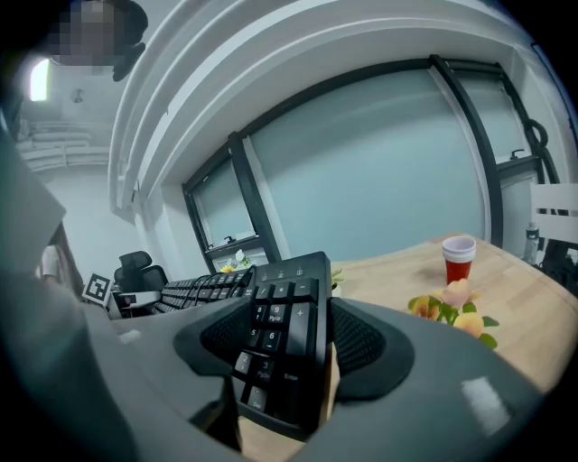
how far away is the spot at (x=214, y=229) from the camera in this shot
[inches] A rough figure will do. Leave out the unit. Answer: 53
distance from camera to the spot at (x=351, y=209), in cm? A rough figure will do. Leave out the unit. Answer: 80
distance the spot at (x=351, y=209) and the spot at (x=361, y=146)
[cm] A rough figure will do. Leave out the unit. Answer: 39
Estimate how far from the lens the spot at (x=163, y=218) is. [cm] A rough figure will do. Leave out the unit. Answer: 113
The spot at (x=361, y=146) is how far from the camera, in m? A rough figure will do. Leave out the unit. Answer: 0.69
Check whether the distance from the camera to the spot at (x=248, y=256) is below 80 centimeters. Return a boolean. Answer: False
